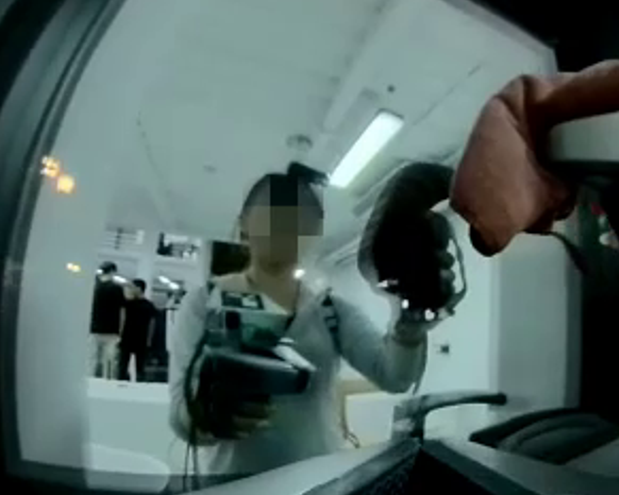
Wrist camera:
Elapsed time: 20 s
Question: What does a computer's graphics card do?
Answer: It processes and produces the images shown on the screen.

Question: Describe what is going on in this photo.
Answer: A person in a light long-sleeved top, with their face pixelated, appears in a glossy surface holding dark handheld equipment. A reddish-brown piece of material hangs at the upper right, and two people in dark tops stand in the background of a pale room.

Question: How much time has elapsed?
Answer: 20 seconds

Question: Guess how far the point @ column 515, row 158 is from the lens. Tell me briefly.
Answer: Looks like 14.5 cm.

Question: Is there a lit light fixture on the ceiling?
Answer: Yes, a bright rectangular light is on up there.

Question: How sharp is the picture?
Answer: Soft and somewhat blurry.

